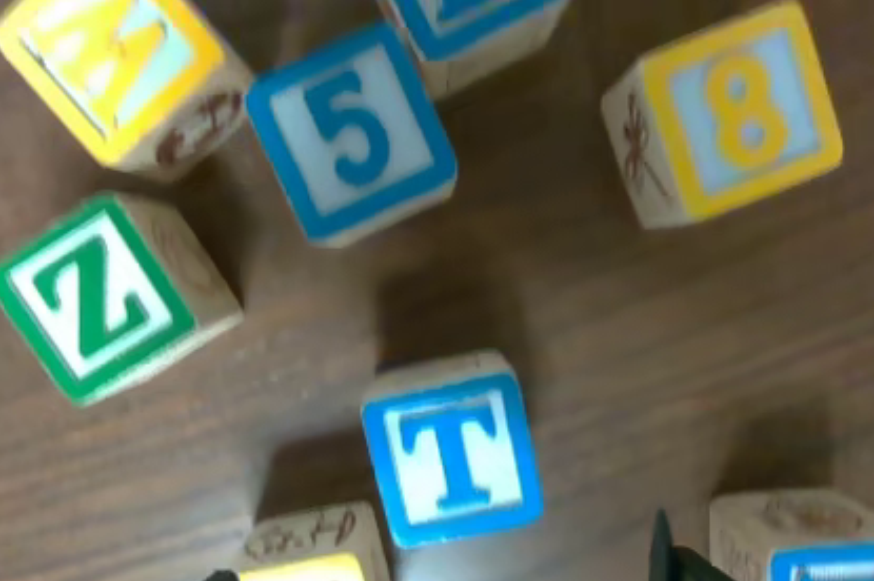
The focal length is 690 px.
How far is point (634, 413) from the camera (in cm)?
16.0
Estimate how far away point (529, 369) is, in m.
0.157
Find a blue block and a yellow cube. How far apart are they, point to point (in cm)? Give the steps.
Blue block: at (449, 432), depth ≈ 12.8 cm
Yellow cube: at (127, 64), depth ≈ 11.7 cm
Offset in the image plane ≈ 8.5 cm
Depth offset = 12.8 − 11.7 = 1.1 cm
Straight-line distance = √(offset in the image plane² + depth offset²) = √(8.5² + 1.1²) = 8.6 cm
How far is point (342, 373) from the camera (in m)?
0.157
